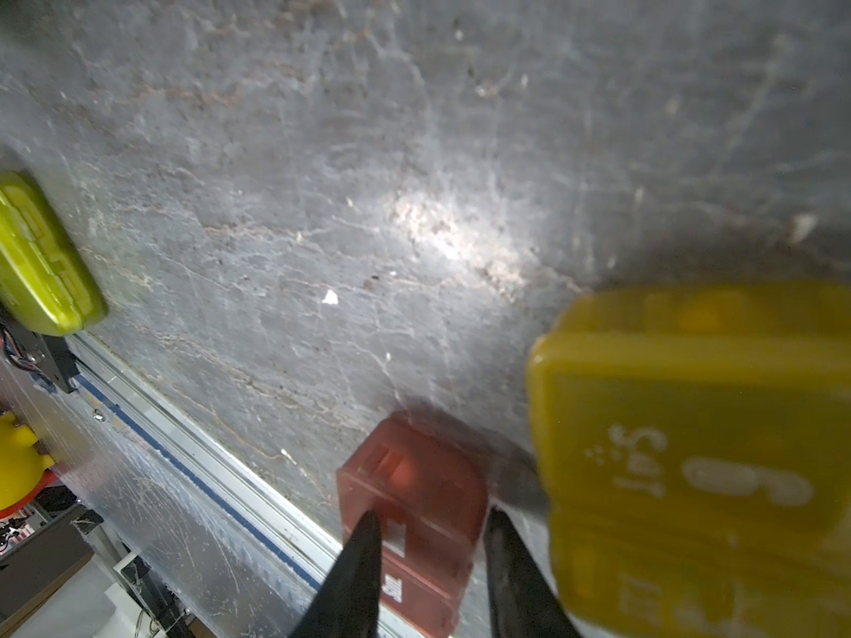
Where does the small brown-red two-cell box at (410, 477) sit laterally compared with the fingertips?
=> left 0.9 cm
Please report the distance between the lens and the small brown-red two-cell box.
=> roughly 9.7 cm
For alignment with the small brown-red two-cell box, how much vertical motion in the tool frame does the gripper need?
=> up 0.9 cm
